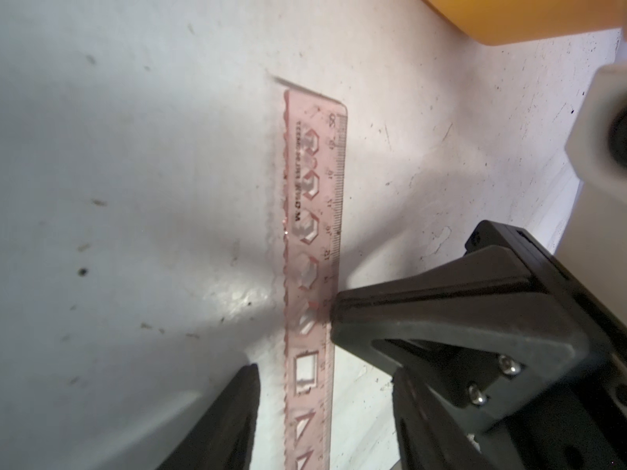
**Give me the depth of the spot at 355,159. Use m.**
roughly 0.107 m

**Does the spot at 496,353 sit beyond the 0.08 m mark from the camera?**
yes

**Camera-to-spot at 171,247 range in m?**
roughly 0.074 m

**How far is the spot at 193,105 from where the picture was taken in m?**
roughly 0.069 m

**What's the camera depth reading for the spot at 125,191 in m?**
roughly 0.065 m

